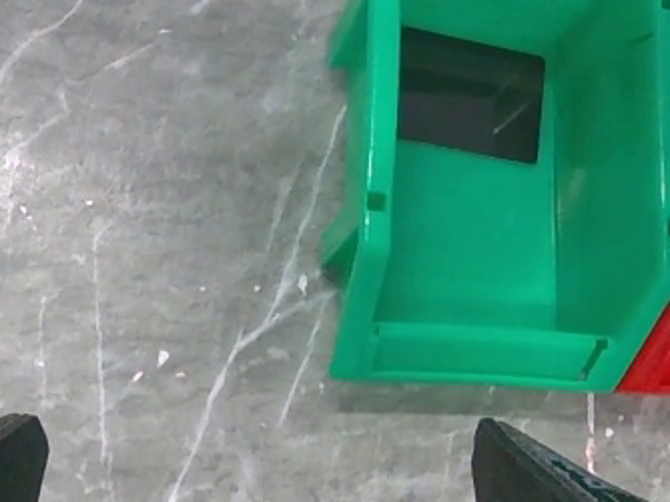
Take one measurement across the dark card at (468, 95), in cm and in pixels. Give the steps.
Actual span ≈ 5.1 cm
Endpoints: (458, 149), (479, 44)
Span in the image = √((479 − 458)² + (149 − 44)²) = 107 px
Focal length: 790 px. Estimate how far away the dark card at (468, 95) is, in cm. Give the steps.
Distance from the camera = focal length × actual span ÷ span in the image = 790 × 5.1 ÷ 107 = 37.7 cm
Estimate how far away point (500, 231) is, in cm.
35.6
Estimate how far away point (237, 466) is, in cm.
32.5
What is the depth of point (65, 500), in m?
0.31
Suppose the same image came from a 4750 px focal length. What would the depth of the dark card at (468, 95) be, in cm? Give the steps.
Distance from the camera = focal length × actual span ÷ span in the image = 4750 × 5.1 ÷ 107 = 226.4 cm
